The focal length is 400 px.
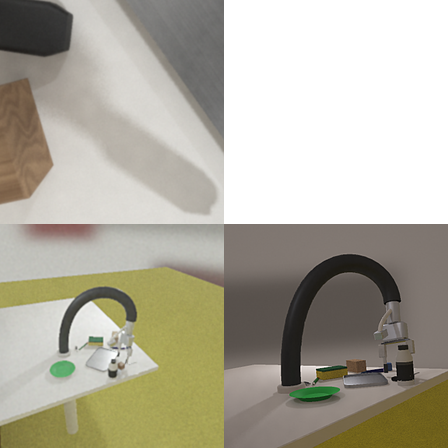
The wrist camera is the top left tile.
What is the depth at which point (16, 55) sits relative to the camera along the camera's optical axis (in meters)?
0.140

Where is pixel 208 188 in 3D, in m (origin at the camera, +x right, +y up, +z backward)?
(0.035, -0.028, -0.143)

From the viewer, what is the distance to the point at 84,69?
139 millimetres

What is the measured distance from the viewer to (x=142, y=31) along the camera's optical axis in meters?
0.135

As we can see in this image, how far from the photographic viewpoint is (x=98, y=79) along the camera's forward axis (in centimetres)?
13.9

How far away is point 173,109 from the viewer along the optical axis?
139 mm

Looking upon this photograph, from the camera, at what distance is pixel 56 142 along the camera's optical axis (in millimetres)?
145

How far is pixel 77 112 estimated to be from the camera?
0.466ft

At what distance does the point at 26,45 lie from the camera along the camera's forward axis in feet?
0.410

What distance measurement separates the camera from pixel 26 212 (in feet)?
0.496
